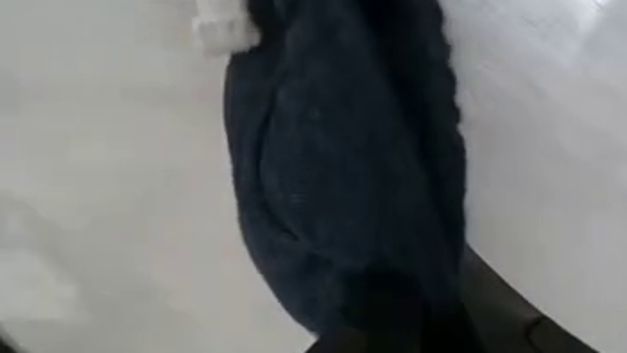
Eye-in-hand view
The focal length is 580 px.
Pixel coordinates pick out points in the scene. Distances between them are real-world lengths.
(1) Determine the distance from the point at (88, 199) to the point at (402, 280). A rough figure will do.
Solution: about 357 mm
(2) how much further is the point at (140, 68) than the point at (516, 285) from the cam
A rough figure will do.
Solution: about 66 mm
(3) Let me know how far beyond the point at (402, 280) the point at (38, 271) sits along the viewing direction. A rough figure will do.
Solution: about 342 mm
